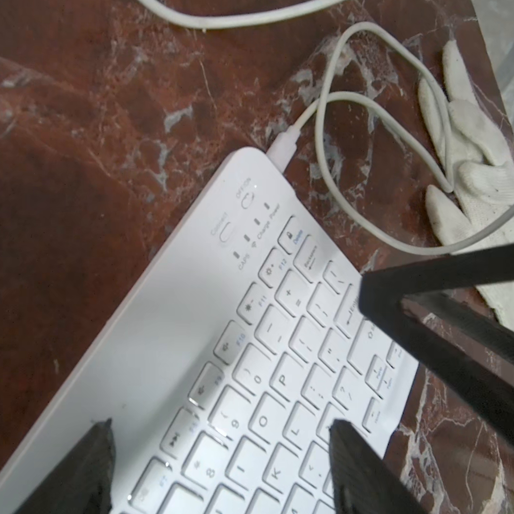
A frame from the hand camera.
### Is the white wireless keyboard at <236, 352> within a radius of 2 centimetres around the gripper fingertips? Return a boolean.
False

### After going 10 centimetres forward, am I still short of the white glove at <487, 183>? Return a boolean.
True

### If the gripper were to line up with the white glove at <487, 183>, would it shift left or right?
Right.

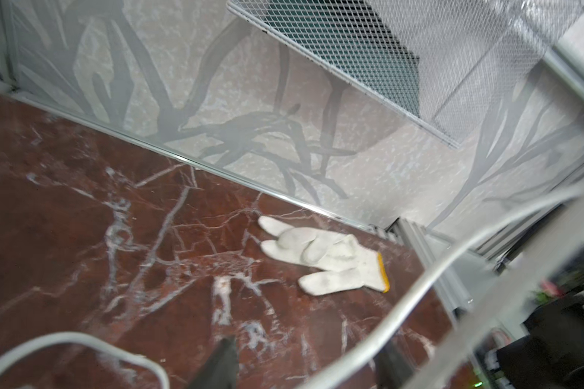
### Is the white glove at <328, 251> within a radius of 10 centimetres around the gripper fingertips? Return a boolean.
False

